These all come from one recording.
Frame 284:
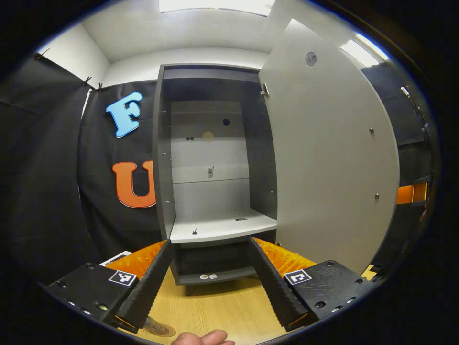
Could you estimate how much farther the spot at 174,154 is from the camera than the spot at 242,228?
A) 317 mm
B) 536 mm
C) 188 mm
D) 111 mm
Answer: C
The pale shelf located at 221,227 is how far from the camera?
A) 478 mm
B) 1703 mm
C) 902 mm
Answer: A
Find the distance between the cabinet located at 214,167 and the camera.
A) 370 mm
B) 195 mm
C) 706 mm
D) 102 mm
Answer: C
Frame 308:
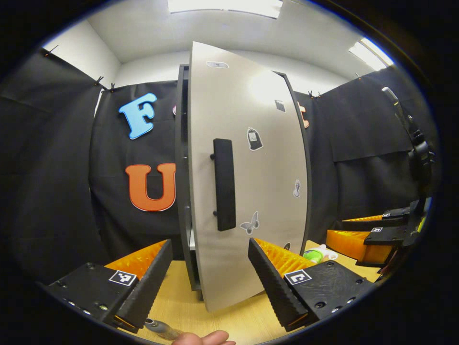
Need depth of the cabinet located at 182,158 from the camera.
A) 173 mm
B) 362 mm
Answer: B
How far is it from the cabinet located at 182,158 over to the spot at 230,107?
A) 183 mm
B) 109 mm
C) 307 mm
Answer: A
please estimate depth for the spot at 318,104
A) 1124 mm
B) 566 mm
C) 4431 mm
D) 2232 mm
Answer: A
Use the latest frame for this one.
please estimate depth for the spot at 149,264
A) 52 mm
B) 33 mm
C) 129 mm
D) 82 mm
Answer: D
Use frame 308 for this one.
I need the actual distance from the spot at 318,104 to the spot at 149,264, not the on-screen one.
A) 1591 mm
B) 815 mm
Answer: A
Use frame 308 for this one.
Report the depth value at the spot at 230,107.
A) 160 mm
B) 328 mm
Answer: B
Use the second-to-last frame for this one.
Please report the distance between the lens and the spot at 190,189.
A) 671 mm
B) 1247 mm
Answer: A
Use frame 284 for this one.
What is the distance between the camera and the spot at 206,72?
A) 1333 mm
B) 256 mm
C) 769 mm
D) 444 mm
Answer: D
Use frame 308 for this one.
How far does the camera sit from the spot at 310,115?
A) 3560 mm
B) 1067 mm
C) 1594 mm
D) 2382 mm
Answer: B
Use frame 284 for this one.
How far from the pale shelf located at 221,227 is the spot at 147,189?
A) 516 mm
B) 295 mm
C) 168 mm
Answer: A
